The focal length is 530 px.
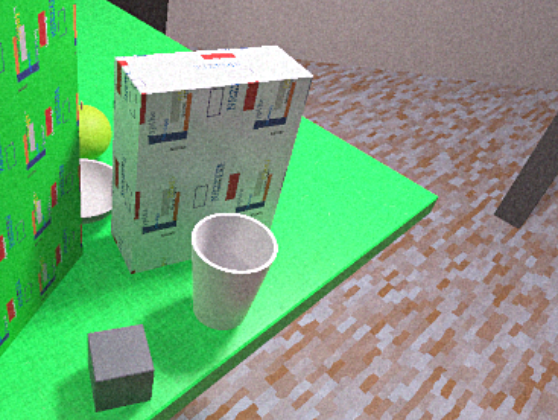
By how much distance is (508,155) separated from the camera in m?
2.586

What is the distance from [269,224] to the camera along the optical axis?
0.560 metres

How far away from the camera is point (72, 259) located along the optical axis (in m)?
0.478

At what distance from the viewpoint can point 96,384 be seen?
1.186 feet

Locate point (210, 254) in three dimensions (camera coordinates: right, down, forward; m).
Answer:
(-0.063, 0.041, 0.476)

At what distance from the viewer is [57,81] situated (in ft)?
1.168

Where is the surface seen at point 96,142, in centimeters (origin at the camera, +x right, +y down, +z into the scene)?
(-20.7, -7.7, 58.1)

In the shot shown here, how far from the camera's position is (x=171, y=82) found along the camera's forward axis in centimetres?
39.6

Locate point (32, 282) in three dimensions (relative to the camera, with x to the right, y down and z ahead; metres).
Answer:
(-0.201, 0.059, 0.414)

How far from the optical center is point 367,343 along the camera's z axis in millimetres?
1536

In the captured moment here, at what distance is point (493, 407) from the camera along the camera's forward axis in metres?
1.470

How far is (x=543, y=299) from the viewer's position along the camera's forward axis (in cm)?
185.4
